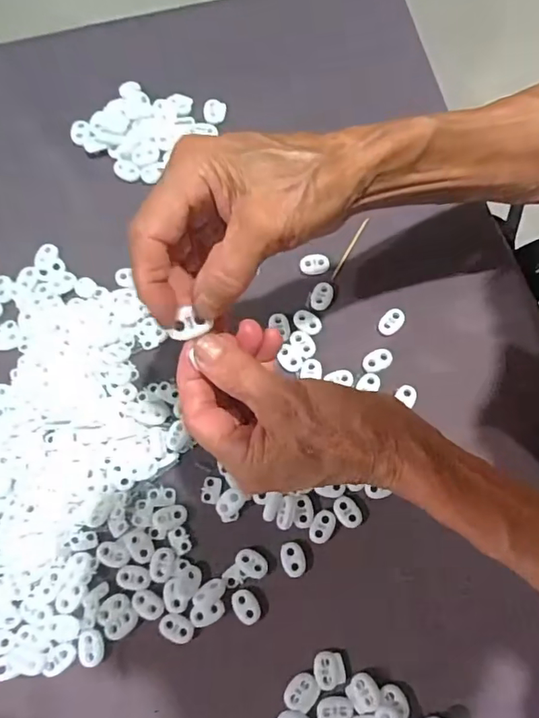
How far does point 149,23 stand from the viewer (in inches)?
19.95

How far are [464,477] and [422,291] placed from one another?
0.642ft

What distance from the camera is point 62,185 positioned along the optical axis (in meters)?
0.46

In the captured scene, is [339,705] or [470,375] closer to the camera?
[339,705]

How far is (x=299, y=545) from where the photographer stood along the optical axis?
336mm

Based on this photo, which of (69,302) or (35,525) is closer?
(35,525)

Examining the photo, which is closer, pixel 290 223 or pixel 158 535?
pixel 290 223

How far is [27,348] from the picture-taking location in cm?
39.8

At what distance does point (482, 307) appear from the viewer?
0.38 metres

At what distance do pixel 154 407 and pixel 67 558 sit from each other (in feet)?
0.38

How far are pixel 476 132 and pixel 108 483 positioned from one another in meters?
0.31

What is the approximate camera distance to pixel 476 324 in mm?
377

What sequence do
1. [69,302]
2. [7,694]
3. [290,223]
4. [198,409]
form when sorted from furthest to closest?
[69,302] > [7,694] > [198,409] > [290,223]

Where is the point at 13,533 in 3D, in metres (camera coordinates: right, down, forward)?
(-0.165, 0.118, 0.350)

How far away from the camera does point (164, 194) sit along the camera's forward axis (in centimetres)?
22.8

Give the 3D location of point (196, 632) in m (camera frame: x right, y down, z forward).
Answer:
(-0.046, 0.178, 0.323)

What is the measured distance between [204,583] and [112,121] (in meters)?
0.37

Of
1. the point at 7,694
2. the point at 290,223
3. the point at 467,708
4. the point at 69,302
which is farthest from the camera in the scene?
the point at 69,302

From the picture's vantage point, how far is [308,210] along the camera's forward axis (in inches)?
9.08

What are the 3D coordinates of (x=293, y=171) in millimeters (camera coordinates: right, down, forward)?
(12, -79, 229)

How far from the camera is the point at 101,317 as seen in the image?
0.40 m

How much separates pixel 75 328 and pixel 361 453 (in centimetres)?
25.7

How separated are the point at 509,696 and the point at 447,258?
316 mm
